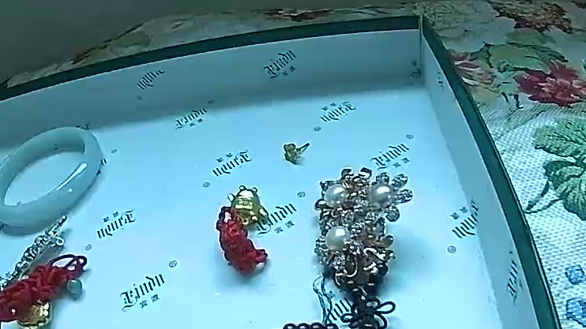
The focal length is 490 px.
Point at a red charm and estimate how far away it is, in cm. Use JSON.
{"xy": [240, 252], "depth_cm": 17.6}
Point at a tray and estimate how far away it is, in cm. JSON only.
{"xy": [192, 124], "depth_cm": 25.2}
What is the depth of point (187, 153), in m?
0.237
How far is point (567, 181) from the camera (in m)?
0.178
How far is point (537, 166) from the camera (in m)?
0.187
